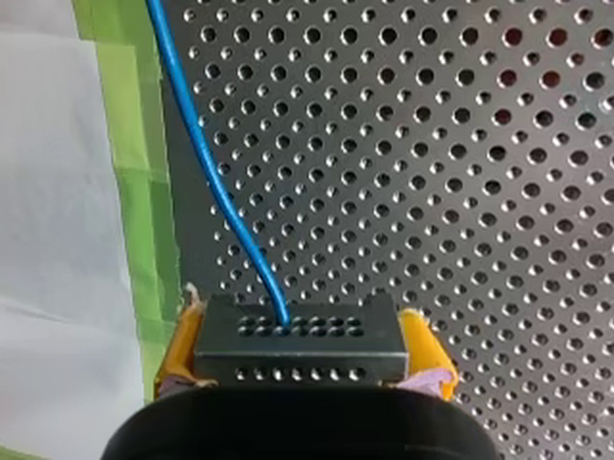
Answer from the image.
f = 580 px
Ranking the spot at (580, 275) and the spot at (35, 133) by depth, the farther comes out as the spot at (35, 133).
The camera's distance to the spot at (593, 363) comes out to 36.3 centimetres.
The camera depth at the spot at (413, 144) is 32.6 centimetres.
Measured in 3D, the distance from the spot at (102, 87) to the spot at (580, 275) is 30.8 centimetres.
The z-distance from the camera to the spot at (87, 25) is 34.3 centimetres.
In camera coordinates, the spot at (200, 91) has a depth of 34.6 centimetres.
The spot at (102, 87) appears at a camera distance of 36.0 centimetres.
